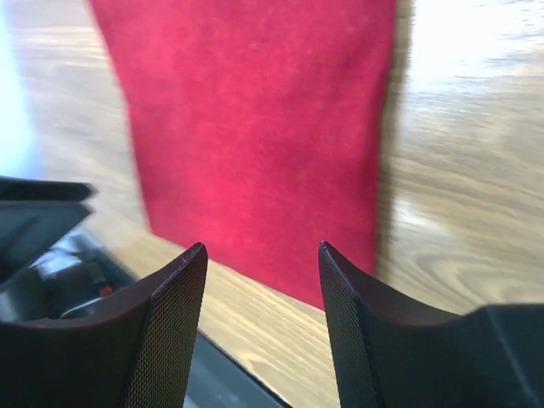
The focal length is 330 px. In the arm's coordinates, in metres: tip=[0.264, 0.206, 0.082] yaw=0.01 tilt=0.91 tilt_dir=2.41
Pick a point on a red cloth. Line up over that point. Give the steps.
Red cloth: pixel (256, 97)
Where the gripper would land: (345, 212)
Error right in the image ≈ -0.069 m
Error up in the image ≈ 0.066 m
Image right, in the arm's axes = (cos(yaw), sin(yaw)) = (cos(0.01), sin(0.01)) = (1.000, 0.010)
Image up, in the arm's axes = (-sin(yaw), cos(yaw)) = (-0.010, 1.000)
Move = error right × image right + error up × image up = -0.069 × (1.000, 0.010) + 0.066 × (-0.010, 1.000) = (-0.070, 0.065) m
New position = tip + move = (0.264, 0.206) + (-0.070, 0.065) = (0.194, 0.271) m
Length of the move = √((-0.070)² + 0.065²) = 0.096 m
Lined up before the move (within 0.02 m)? 0.096 ≥ 0.02, so no
